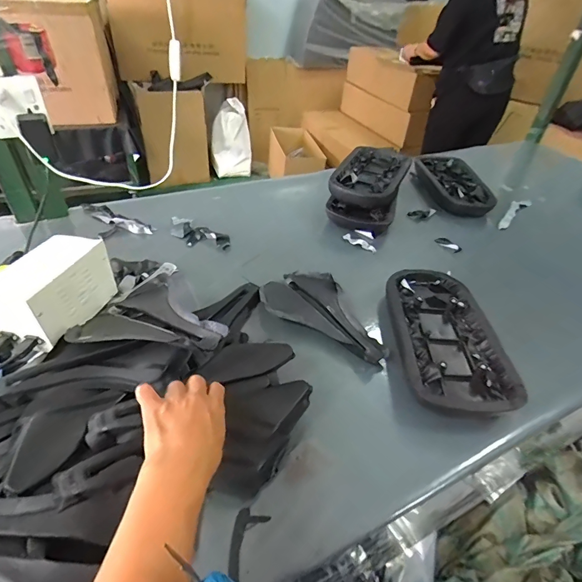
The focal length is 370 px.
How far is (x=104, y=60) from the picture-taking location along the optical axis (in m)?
2.12

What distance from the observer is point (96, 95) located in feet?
7.14

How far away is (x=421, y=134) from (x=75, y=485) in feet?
7.44

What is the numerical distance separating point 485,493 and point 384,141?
198.2 cm

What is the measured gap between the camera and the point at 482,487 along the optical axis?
3.579 ft

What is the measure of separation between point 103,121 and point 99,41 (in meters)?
0.41

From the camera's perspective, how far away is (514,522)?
3.602 feet

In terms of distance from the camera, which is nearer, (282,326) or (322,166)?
(282,326)

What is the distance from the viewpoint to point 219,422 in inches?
13.74

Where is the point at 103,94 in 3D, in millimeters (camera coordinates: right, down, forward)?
(-1079, -1134, 2159)

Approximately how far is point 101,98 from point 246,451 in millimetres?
2429

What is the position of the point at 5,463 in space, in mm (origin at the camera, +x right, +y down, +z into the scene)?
(-274, 166, 361)

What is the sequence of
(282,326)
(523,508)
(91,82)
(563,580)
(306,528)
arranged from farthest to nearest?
(91,82)
(523,508)
(563,580)
(282,326)
(306,528)

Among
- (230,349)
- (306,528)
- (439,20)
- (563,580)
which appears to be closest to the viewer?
(306,528)

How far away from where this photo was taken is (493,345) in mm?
559

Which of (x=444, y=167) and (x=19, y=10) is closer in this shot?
(x=444, y=167)

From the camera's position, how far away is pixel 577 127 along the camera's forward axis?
2040mm

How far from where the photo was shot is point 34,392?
427mm

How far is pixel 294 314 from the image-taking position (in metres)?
0.60

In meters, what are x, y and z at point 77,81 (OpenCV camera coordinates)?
(-1.221, -1.199, 2.143)

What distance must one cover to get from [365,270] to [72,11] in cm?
220.9

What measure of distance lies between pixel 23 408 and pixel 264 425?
26.5 centimetres
